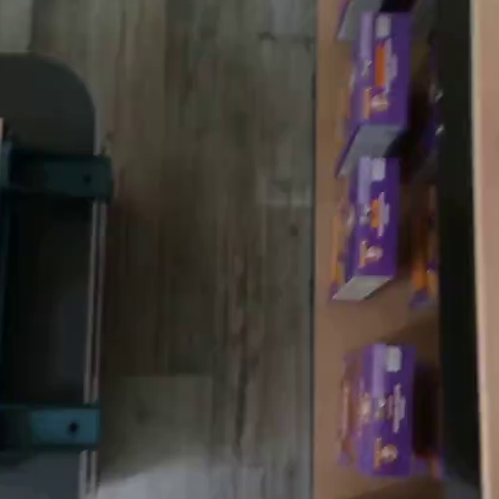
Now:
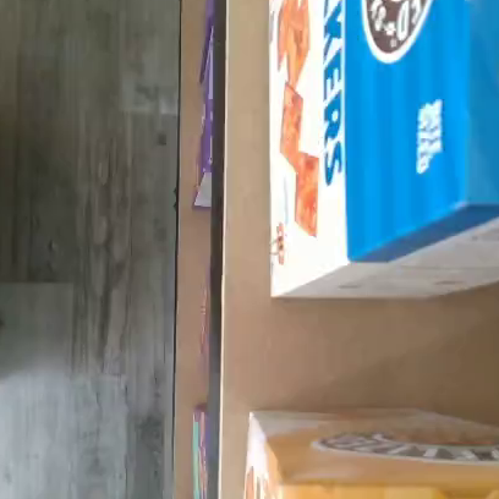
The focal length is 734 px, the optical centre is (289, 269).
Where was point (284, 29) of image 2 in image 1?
out of view
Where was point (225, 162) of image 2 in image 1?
[481, 339]
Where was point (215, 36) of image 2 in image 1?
[445, 201]
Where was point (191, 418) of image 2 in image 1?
out of view
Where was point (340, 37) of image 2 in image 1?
out of view
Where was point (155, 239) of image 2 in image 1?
[289, 330]
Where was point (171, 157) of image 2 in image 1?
[304, 249]
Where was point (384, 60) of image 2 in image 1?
out of view
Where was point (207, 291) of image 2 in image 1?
[349, 389]
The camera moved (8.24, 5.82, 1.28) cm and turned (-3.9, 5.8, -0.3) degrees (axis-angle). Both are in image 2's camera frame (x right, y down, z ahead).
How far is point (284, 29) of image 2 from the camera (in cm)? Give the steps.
Same point in image 1: out of view, so can't triangulate
Depth ≈ 29.9 cm
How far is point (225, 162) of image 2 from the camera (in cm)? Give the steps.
Same point in image 1: (481, 339)
Lens distortion: small
Corrected for the turn = (481, 339) rotated by (3.9, -5.8, 0.3) degrees = (403, 289)
Shift in x = 403 - 225 = 178 px
Pixels from centre = 403 - 289 = 114 px
Depth = (focal length * move right - pixels from centre * move ahead) / shift = (734 * 8.24 - 114 * 1.28) / 178 = (6048.16 - 145.92) / 178 = 5902.24 / 178 = 33.2 cm
